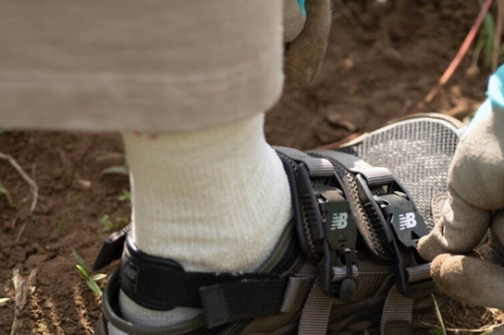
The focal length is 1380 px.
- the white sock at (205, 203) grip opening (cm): 11
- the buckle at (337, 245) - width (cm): 2
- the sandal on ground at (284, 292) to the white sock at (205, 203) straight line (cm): 9
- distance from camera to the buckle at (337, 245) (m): 0.86
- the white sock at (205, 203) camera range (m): 0.79
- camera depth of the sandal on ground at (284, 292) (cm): 85
